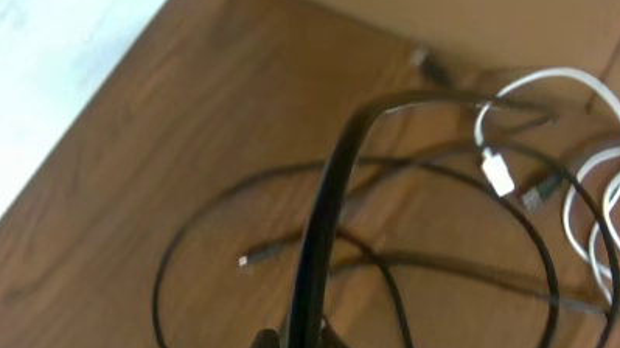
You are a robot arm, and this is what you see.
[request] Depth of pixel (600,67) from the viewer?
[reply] 338mm.
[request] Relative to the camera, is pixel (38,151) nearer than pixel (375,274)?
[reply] No.
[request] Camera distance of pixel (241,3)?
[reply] 513mm.
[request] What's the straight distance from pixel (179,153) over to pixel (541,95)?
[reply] 307mm.
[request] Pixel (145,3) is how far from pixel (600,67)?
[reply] 420mm.
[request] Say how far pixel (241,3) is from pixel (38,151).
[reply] 253mm.
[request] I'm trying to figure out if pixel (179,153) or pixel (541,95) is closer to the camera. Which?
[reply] Pixel (541,95).
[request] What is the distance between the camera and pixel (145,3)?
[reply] 524mm.
